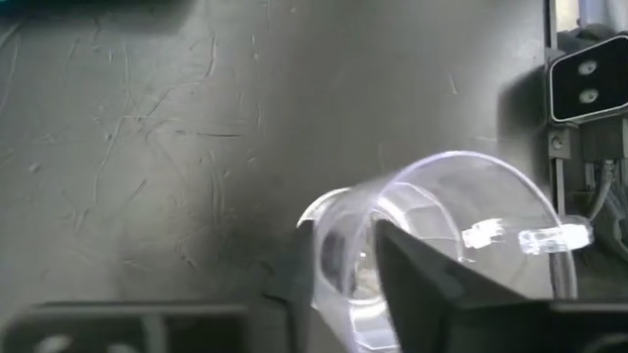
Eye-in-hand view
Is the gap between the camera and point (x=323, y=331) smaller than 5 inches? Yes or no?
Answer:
No.
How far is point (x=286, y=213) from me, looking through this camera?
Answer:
6.3 inches.
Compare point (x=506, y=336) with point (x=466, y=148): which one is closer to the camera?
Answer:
Point (x=506, y=336).
